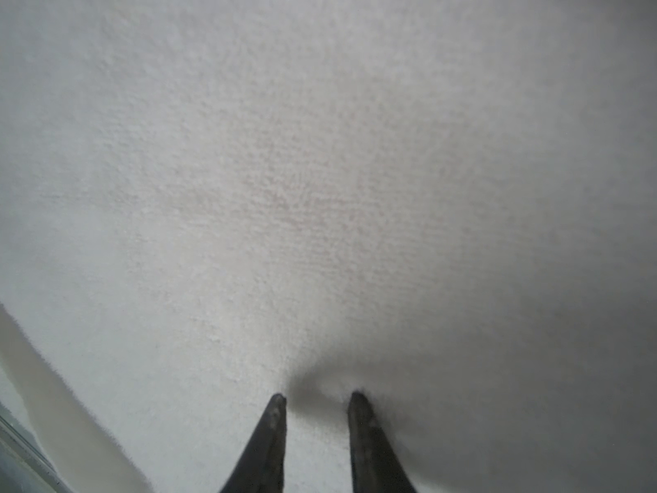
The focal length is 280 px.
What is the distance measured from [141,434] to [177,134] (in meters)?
0.154

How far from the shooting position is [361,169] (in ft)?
0.231

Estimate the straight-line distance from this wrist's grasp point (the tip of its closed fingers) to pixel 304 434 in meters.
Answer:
0.024

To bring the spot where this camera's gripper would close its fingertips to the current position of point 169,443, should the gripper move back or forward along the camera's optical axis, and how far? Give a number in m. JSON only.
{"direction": "forward", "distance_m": 0.047}

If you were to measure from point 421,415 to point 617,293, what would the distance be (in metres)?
0.059

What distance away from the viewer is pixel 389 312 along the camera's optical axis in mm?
82

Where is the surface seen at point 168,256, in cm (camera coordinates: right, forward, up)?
(-5.9, 9.9, -0.3)

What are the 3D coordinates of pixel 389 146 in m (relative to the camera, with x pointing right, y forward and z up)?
(0.014, 0.067, 0.022)

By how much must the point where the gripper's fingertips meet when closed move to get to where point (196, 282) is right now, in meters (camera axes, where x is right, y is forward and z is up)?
(-0.043, 0.005, 0.039)

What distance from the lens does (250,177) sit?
3.11 inches

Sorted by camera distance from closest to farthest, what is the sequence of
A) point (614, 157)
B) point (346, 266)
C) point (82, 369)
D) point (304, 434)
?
point (614, 157), point (346, 266), point (304, 434), point (82, 369)

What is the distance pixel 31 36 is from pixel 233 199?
0.290 feet

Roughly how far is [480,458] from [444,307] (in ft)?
0.163

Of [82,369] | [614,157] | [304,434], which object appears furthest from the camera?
[82,369]

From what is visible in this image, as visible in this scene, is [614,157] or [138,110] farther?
[138,110]

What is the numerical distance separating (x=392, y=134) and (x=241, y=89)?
41mm

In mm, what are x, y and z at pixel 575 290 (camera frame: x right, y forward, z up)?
(56, 66, -9)

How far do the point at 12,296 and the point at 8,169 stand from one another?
0.255 ft

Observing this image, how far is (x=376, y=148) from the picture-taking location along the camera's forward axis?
6.8 centimetres

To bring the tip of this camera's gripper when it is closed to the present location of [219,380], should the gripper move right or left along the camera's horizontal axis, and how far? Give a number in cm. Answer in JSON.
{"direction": "left", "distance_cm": 4.0}

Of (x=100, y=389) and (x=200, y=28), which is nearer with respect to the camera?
(x=200, y=28)

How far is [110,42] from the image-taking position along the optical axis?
0.261 feet

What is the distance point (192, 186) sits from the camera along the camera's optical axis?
86 mm

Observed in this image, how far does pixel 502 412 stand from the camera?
81 millimetres

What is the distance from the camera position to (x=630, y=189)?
5.8 centimetres

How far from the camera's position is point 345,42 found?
63 mm
